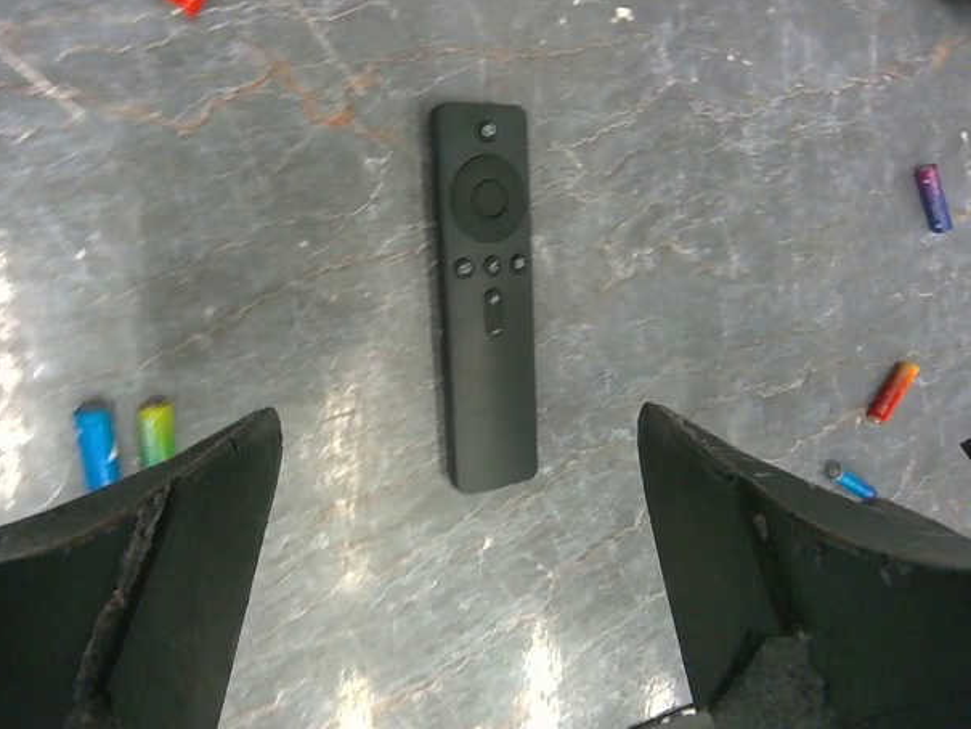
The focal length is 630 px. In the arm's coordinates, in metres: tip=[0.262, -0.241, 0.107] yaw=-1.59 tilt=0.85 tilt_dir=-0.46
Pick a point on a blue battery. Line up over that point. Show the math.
Blue battery: at (95, 424)
Where the gripper would land: (347, 368)
Offset right in the picture ~ -0.082 m
Offset up in the picture ~ -0.010 m
Picture right, in the arm's axes = (cos(yaw), sin(yaw)) = (cos(-1.59), sin(-1.59)) = (-0.019, -1.000)
Picture up, in the arm's axes = (-sin(yaw), cos(yaw)) = (1.000, -0.019)
Move = offset right * picture right + offset up * picture up = -0.082 * (-0.019, -1.000) + (-0.010) * (1.000, -0.019) = (-0.008, 0.082) m
Goal = tip + move = (0.262, -0.241) + (-0.008, 0.082) = (0.254, -0.159) m
Length of the move = sqrt((-0.008)**2 + 0.082**2) = 0.082 m
Lined up before the move (within 0.02 m)? 0.082 >= 0.02, so no
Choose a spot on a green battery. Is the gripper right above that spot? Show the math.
Green battery: at (156, 416)
Where the gripper would land: (347, 368)
Offset right in the picture ~ -0.065 m
Offset up in the picture ~ -0.009 m
Picture right, in the arm's axes = (cos(yaw), sin(yaw)) = (cos(-1.59), sin(-1.59)) = (-0.019, -1.000)
Picture up, in the arm's axes = (-sin(yaw), cos(yaw)) = (1.000, -0.019)
Move = offset right * picture right + offset up * picture up = -0.065 * (-0.019, -1.000) + (-0.009) * (1.000, -0.019) = (-0.008, 0.065) m
Goal = tip + move = (0.262, -0.241) + (-0.008, 0.065) = (0.254, -0.176) m
Length of the move = sqrt((-0.008)**2 + 0.065**2) = 0.065 m
Lined up (within 0.02 m)? 0.065 >= 0.02, so no
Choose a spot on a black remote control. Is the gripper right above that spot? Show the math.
Black remote control: at (480, 138)
Where the gripper would land: (347, 368)
Offset right in the picture ~ 0.047 m
Offset up in the picture ~ 0.084 m
Picture right, in the arm's axes = (cos(yaw), sin(yaw)) = (cos(-1.59), sin(-1.59)) = (-0.019, -1.000)
Picture up, in the arm's axes = (-sin(yaw), cos(yaw)) = (1.000, -0.019)
Move = offset right * picture right + offset up * picture up = 0.047 * (-0.019, -1.000) + 0.084 * (1.000, -0.019) = (0.083, -0.049) m
Goal = tip + move = (0.262, -0.241) + (0.083, -0.049) = (0.345, -0.290) m
Length of the move = sqrt(0.083**2 + (-0.049)**2) = 0.096 m
Lined up (within 0.02 m)? 0.096 >= 0.02, so no
